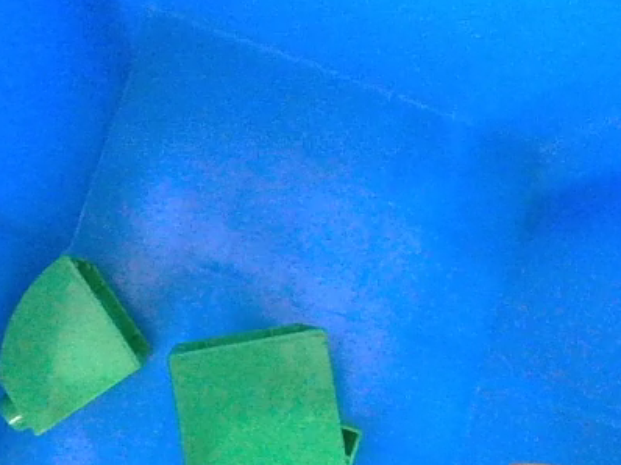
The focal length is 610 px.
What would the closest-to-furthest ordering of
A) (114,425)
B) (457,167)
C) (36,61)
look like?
(36,61) < (114,425) < (457,167)

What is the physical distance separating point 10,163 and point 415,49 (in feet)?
0.32

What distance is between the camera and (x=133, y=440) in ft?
0.53

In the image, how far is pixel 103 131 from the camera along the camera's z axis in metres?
0.16

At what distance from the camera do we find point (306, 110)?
17.8 cm

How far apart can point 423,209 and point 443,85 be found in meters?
0.04

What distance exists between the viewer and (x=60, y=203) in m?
0.14

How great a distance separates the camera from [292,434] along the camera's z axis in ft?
0.38

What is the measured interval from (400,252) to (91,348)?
9.1 centimetres

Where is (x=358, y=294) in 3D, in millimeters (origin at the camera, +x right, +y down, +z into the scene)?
(14, 18, 178)

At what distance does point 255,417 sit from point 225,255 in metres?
0.07

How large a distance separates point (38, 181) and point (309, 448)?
0.08 metres

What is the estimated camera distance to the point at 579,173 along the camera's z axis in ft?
0.54

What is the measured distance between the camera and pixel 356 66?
0.17 m

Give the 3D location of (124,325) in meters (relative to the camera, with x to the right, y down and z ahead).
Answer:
(-0.047, 0.023, 0.149)

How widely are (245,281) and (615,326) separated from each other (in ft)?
0.30

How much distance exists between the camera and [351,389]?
0.573 feet

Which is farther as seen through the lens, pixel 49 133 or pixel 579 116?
pixel 579 116

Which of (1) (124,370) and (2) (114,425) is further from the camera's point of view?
(2) (114,425)

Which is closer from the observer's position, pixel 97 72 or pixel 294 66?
pixel 97 72

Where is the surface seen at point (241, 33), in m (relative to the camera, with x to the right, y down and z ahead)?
(-0.020, -0.055, 0.172)

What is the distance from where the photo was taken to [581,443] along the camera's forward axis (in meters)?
0.13

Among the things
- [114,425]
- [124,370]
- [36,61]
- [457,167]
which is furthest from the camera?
[457,167]
